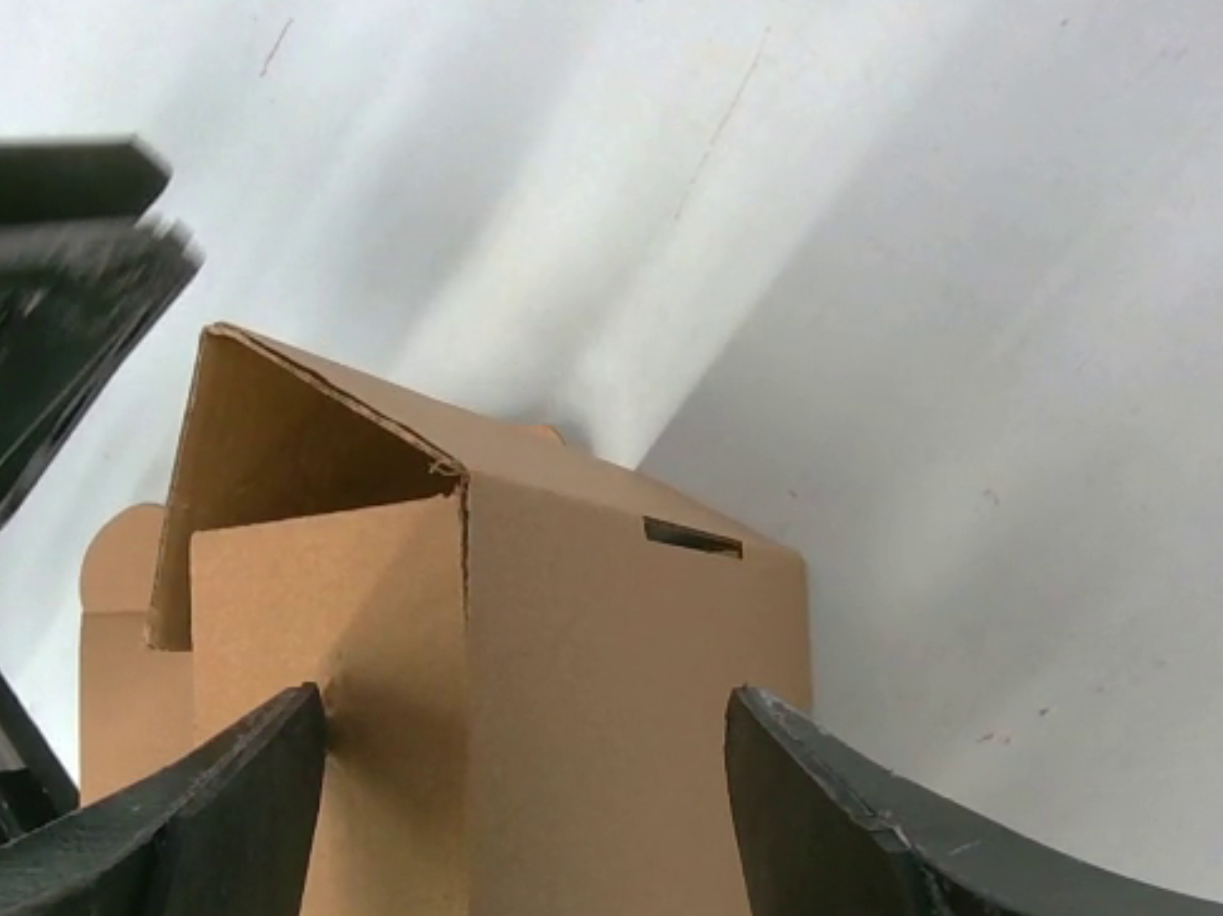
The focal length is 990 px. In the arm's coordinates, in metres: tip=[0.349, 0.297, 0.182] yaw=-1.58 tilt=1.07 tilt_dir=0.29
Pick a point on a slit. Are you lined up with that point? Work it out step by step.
Slit: pixel (693, 537)
Spot straight below the gripper: (524, 705)
Gap right in the image ~ 0.000 m
Gap up in the image ~ 0.037 m
Image right, in the arm's axes = (cos(yaw), sin(yaw)) = (cos(-1.58), sin(-1.58)) = (-0.009, -1.000)
Image up, in the arm's axes = (-sin(yaw), cos(yaw)) = (1.000, -0.009)
Move = gap right * image right + gap up * image up = 0.000 * (-0.009, -1.000) + 0.037 * (1.000, -0.009) = (0.037, 0.000) m
New position = tip + move = (0.349, 0.297) + (0.037, 0.000) = (0.386, 0.297) m
Length of the move = sqrt(0.037**2 + 0.000**2) = 0.037 m
Lined up (within 0.02 m)? 0.037 >= 0.02, so no
